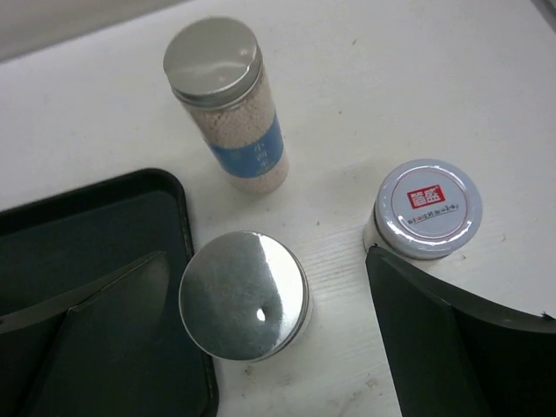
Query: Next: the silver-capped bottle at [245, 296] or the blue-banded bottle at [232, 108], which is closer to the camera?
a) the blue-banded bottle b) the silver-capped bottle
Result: b)
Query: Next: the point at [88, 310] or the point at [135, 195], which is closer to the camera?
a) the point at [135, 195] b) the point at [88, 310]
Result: b)
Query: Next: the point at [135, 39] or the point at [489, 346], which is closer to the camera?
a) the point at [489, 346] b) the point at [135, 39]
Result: a)
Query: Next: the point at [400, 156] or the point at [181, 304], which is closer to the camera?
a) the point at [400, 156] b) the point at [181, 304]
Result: b)
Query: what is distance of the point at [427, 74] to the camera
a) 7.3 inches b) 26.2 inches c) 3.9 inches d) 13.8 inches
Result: d)
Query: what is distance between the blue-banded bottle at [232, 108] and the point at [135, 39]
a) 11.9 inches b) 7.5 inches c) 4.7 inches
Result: a)
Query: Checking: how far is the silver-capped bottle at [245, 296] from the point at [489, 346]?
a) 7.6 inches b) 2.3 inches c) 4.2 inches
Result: c)
